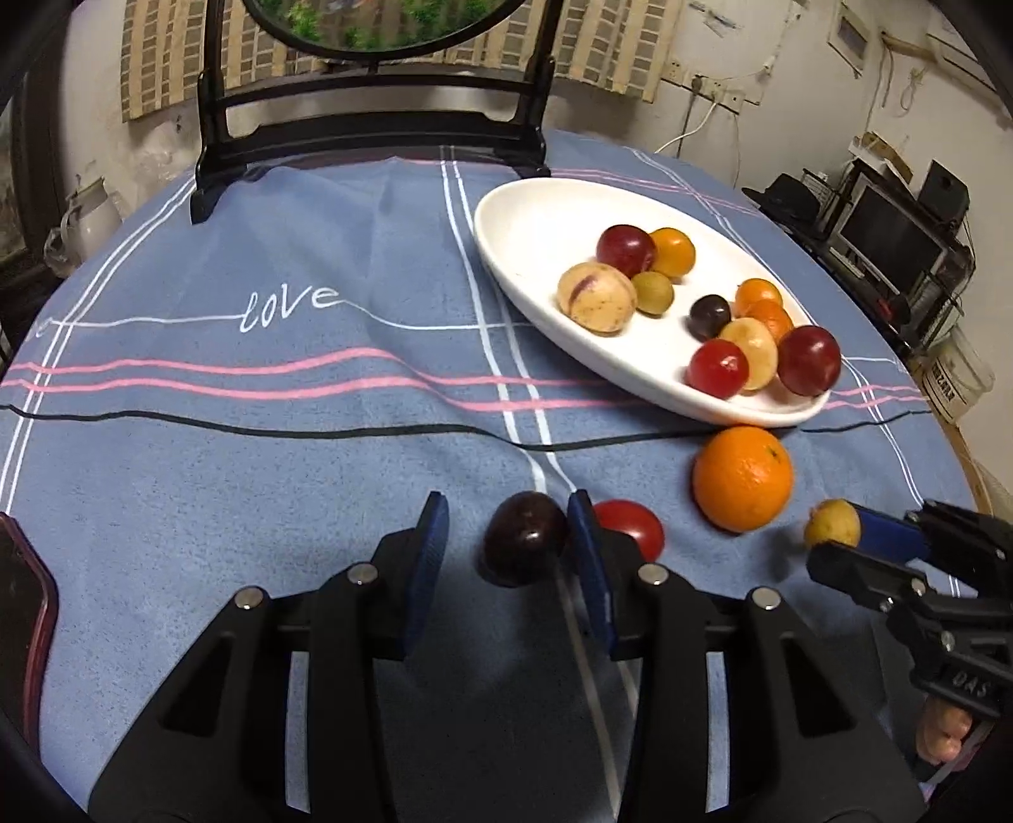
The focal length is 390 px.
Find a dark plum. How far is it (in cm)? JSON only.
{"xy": [524, 546], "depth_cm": 11.0}
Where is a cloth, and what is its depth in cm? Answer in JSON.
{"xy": [254, 482], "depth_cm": 12.1}
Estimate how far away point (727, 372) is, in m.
0.158
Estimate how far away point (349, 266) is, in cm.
20.7
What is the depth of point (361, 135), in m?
0.303
